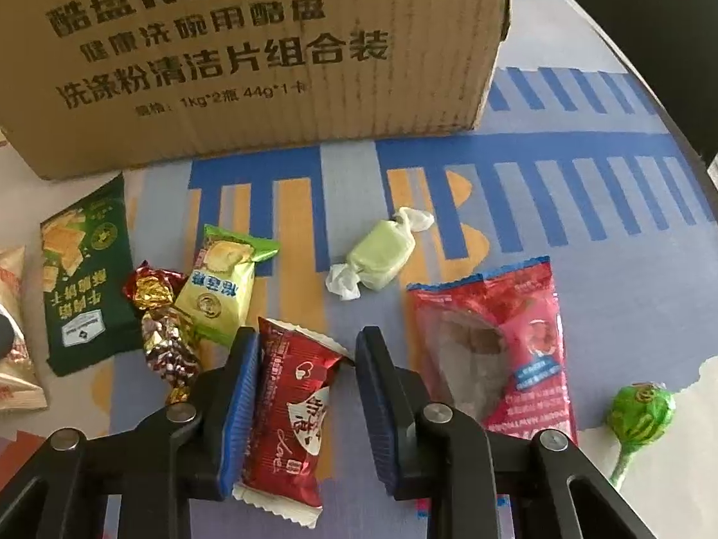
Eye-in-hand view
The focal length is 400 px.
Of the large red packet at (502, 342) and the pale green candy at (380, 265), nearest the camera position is the large red packet.
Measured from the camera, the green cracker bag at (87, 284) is six inches away.
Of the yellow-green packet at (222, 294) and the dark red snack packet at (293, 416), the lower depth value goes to the dark red snack packet.
